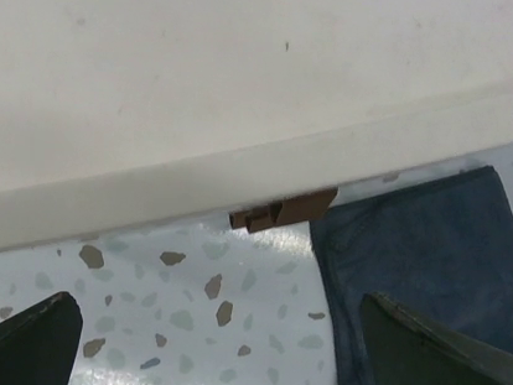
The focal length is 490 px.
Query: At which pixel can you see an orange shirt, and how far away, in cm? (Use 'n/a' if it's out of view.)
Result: n/a
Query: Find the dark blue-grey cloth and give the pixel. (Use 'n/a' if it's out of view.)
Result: (436,292)
